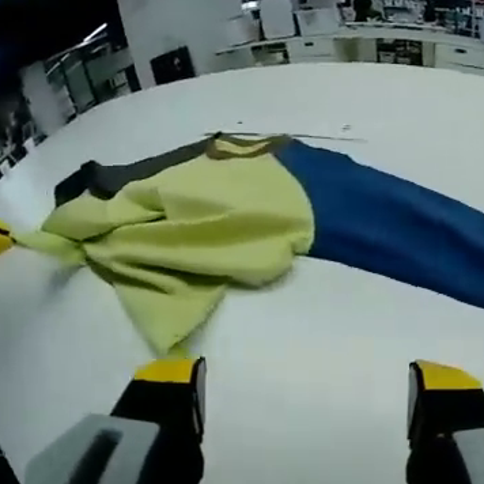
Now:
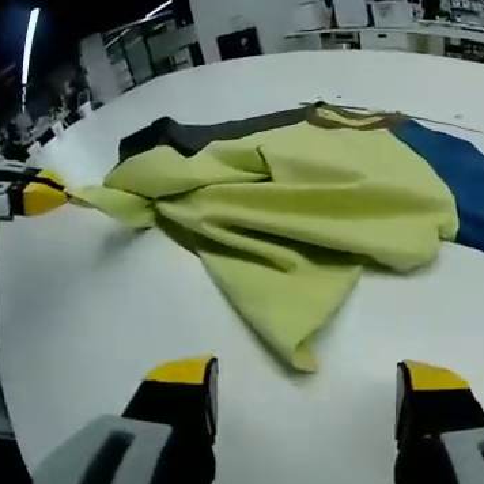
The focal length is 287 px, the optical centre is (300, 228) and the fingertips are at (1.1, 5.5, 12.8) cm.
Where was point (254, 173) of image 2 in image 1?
[156, 211]
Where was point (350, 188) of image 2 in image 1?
[218, 219]
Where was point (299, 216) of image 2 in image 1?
[181, 248]
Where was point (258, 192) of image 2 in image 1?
[153, 230]
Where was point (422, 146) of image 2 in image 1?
[298, 166]
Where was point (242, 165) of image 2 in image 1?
[148, 204]
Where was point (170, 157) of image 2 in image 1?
[91, 202]
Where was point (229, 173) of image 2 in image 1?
[135, 213]
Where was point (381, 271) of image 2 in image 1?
[241, 288]
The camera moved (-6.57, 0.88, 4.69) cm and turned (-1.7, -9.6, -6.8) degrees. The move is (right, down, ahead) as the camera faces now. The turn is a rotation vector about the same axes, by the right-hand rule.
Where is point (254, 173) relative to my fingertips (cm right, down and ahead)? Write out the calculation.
Match in image 1: (156, 211)
Lens distortion: too large to triangulate
Estimated depth ≈ 27.4 cm
Right of the camera ≈ -4.5 cm
Down from the camera ≈ -5.4 cm
From the fingertips = (right, down, depth) − fingertips = (-4.5, -5.4, 27.4) − (1.1, 5.5, 12.8) = (-5.6, -10.9, 14.6) cm
Would closing now pinch that exact spot? no
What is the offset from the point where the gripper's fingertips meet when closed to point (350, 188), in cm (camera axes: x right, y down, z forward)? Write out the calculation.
Match in image 1: (218, 219)
Lens distortion: small
Without the rotation = (218, 219) rotated by (1.7, 9.6, 6.8) degrees = (270, 204)
Parallax in x = 270 − 350 = -80 px
Pixels from centre = 270 − 300 = -30 px
Depth = (focal length × move right − pixels from centre × move ahead) / parallax = (287 × (-6.57) − (-30) × 4.69) / (-80) = (-1885.59 − (-140.7)) / (-80) = -1744.89 / (-80) = 21.8 cm
Right of the camera = (x − centre x) × depth / focal length = (350 − 300) × 21.8 / 287 = 3.8 cm
Down from the camera = (y − centre y) × depth / focal length = (188 − 228) × 21.8 / 287 = -3.0 cm
From the fingertips = (right, down, depth) − fingertips = (3.8, -3.0, 21.8) − (1.1, 5.5, 12.8) = (2.7, -8.5, 9.0) cm
Would closing now pinch that exact spot? no
